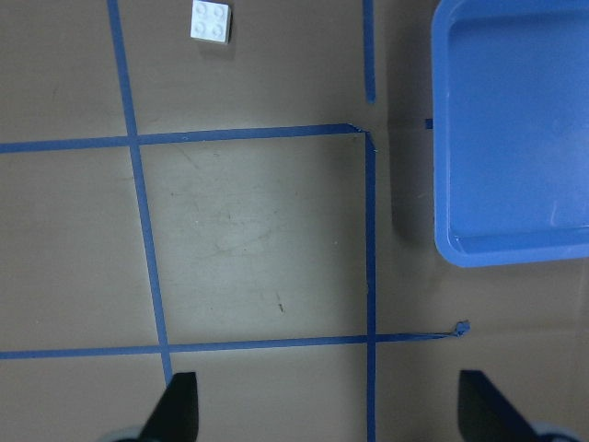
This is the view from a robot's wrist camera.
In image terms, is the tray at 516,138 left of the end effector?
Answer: No
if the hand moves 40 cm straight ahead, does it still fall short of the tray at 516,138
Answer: No
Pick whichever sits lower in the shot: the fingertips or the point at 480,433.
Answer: The point at 480,433
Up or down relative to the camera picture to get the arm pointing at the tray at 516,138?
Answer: up
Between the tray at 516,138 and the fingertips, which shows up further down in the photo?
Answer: The fingertips
